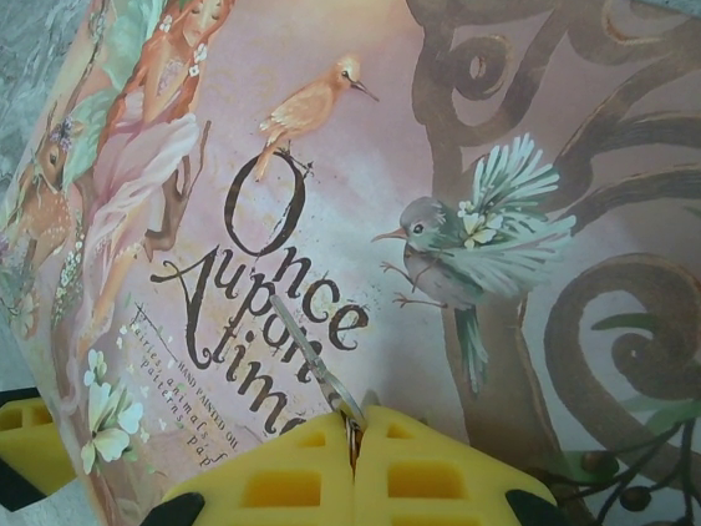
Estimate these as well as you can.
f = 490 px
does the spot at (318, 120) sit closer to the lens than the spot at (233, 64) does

yes

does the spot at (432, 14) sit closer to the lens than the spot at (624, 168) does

no

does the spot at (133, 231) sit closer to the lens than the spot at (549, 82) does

no

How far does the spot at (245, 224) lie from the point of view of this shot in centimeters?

13.4

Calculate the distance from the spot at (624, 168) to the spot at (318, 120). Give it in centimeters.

7.2

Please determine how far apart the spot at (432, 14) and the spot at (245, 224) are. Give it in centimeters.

7.1

